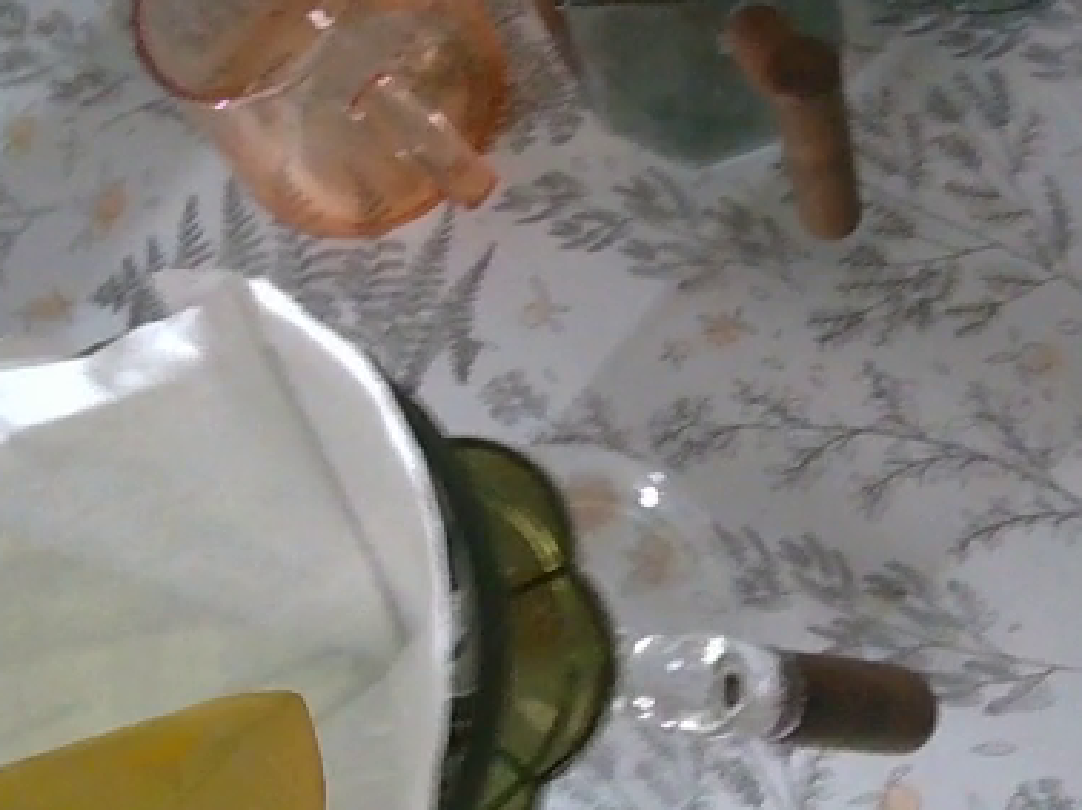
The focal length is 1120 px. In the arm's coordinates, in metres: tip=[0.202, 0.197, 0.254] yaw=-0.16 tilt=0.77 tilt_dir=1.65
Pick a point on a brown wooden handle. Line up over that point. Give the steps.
Brown wooden handle: pixel (857, 699)
Spot straight below the gripper: (879, 693)
Gap right in the picture ≈ -0.005 m
Gap up in the picture ≈ -0.002 m
Picture right, in the arm's axes = (cos(yaw), sin(yaw)) = (cos(-0.16), sin(-0.16)) = (0.987, -0.159)
Picture up, in the arm's axes = (-sin(yaw), cos(yaw)) = (0.159, 0.987)
Move = gap right × picture right + gap up × picture up = -0.005 × (0.987, -0.159) + (-0.002) × (0.159, 0.987) = (-0.005, -0.001) m
Target = tip + move = (0.202, 0.197) + (-0.005, -0.001) = (0.197, 0.196) m
Distance to move = √((-0.005)² + (-0.001)²) = 0.005 m
Lined up already (within 0.02 m)? 0.005 < 0.02, so yes
